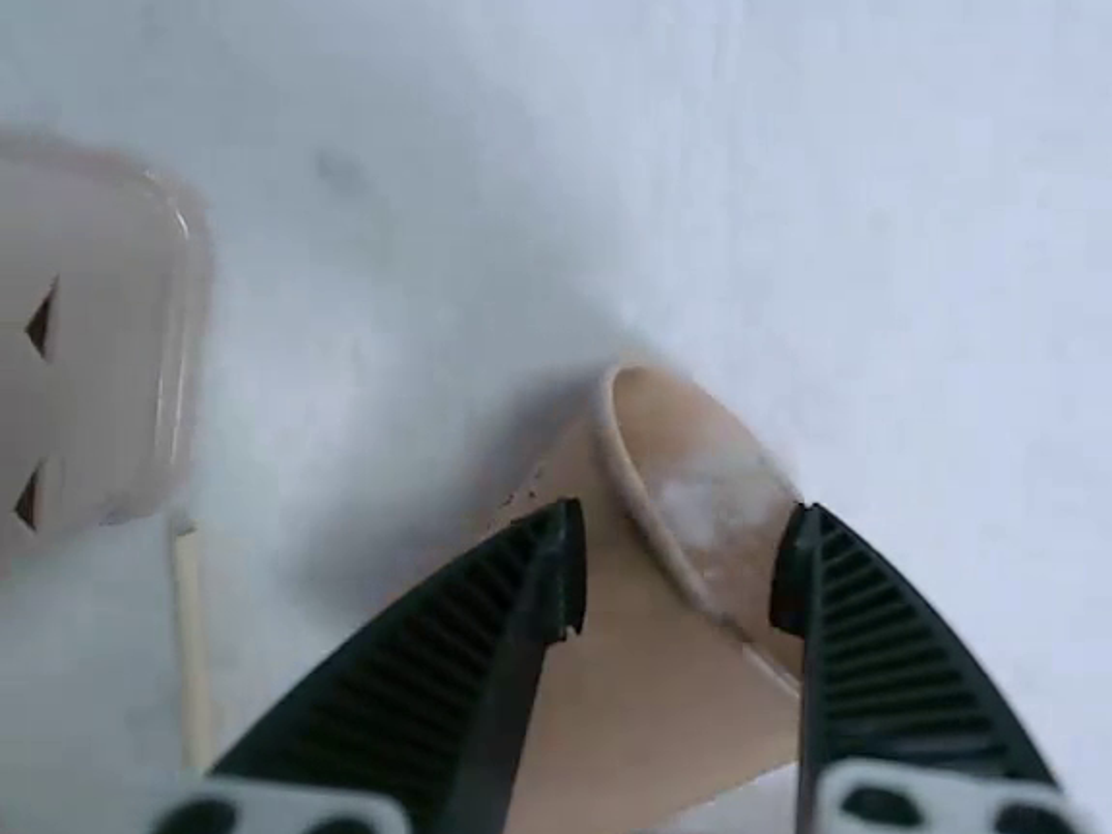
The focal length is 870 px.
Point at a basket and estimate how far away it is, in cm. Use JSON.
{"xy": [97, 349], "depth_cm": 14.2}
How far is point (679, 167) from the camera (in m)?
0.17
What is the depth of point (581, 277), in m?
0.17
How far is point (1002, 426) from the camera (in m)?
0.18
